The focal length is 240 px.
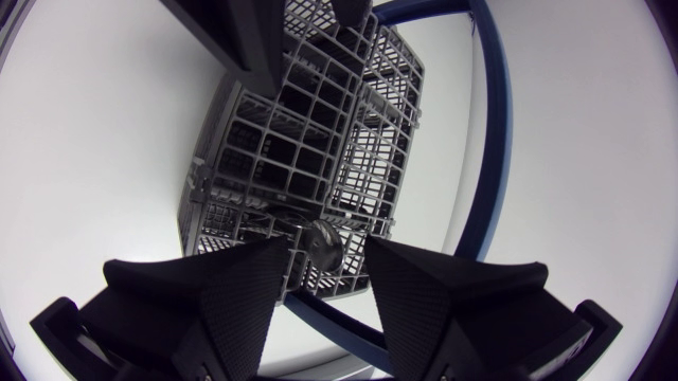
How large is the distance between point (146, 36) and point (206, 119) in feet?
0.357

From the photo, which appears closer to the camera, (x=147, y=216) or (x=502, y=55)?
(x=502, y=55)

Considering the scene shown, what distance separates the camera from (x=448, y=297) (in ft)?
0.138

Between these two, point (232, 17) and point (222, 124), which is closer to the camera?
point (232, 17)

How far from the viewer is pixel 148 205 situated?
0.572ft

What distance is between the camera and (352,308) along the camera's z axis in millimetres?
367

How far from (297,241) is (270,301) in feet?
0.168

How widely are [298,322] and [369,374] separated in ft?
0.778

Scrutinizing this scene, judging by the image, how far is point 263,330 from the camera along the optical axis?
77 millimetres

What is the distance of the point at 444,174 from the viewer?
0.503m

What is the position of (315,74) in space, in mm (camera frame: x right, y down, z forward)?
(-9, -66, 142)

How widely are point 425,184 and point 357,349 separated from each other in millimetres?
401

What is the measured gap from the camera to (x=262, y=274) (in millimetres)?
75

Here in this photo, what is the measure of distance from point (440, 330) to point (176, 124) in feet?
0.760

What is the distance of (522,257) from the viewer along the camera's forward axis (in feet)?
1.326

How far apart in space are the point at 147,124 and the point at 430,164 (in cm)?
46.8

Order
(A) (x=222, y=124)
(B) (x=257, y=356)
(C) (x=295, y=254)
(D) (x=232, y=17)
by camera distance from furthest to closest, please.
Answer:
(C) (x=295, y=254) > (A) (x=222, y=124) > (B) (x=257, y=356) > (D) (x=232, y=17)

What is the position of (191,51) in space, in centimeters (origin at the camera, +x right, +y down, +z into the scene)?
(-13.1, -12.0, 17.8)

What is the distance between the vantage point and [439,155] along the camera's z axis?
476 mm

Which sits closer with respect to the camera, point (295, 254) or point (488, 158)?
point (488, 158)

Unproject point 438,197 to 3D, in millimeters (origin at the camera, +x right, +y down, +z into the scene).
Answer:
(242, 43, 498)

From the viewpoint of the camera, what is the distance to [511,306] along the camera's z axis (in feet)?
0.120

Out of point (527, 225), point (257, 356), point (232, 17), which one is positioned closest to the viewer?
point (232, 17)
